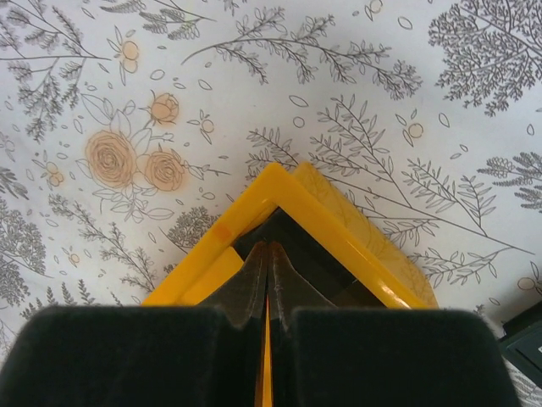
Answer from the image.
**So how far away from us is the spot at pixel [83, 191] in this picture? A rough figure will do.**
9 inches

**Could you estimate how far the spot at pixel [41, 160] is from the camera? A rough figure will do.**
9 inches

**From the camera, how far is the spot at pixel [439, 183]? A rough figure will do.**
7 inches

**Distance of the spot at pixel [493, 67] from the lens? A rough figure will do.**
6 inches

